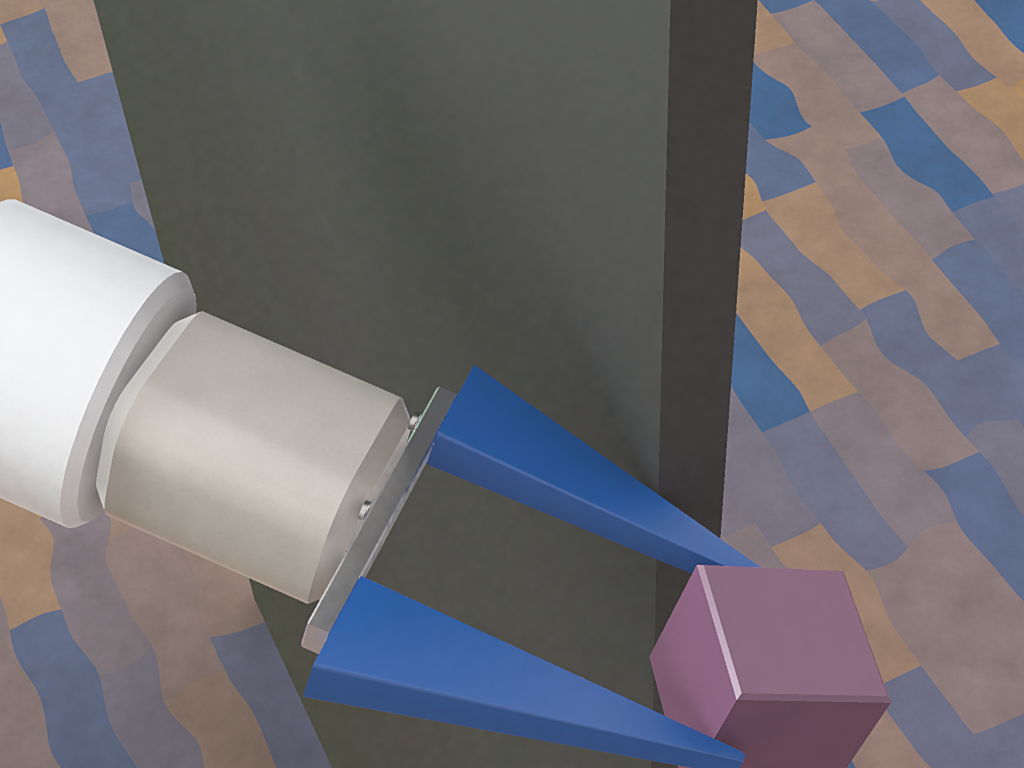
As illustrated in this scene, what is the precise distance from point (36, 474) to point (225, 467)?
0.045 metres

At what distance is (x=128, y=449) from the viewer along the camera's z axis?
44.3 centimetres

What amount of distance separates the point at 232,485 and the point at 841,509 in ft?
4.796

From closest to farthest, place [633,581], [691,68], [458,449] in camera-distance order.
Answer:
[691,68] → [458,449] → [633,581]

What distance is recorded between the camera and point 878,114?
2208 mm

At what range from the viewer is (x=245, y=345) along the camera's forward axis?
1.521 ft

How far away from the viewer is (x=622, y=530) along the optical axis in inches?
19.00

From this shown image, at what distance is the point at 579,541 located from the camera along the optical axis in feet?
1.918

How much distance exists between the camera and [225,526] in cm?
44.8

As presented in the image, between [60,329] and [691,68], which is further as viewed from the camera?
[60,329]

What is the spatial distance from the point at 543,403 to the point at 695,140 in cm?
17.7

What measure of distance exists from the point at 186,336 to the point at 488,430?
8.2 centimetres

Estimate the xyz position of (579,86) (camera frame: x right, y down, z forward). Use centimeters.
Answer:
(1.6, -6.8, 43.4)

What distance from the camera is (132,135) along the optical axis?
1.336m

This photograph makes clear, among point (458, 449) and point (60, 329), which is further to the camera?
point (458, 449)

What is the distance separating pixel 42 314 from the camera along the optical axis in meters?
0.439

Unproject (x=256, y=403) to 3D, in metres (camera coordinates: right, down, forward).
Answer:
(-0.061, 0.005, 0.450)
